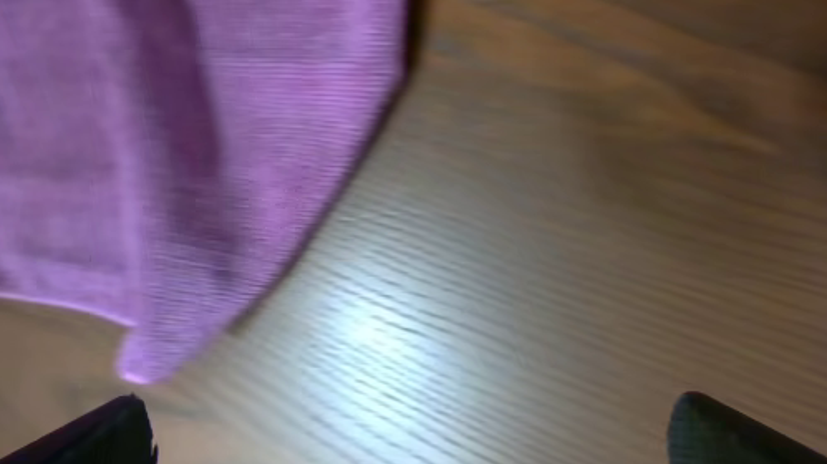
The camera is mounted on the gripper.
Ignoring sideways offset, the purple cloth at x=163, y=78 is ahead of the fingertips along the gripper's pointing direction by 16.9 centimetres.
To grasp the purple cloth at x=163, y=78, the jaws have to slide left.
